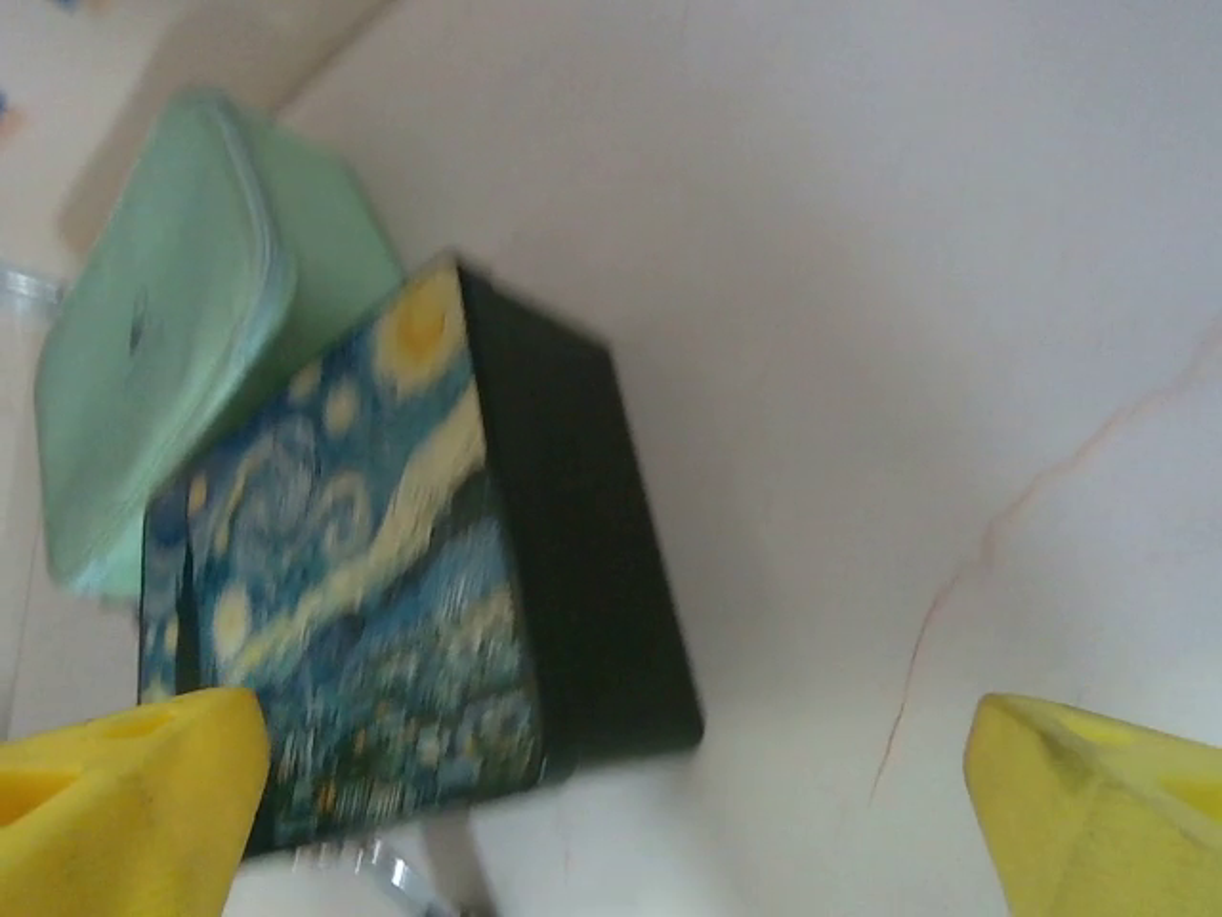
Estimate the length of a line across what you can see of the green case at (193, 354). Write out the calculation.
Real size ≈ 28.2 cm
Edges: (64, 583), (310, 147)
Size in the image = sqrt((310 - 64)^2 + (583 - 147)^2) = 501 px
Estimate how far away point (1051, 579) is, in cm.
20.1
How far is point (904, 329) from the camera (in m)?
0.240
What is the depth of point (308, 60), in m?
0.571
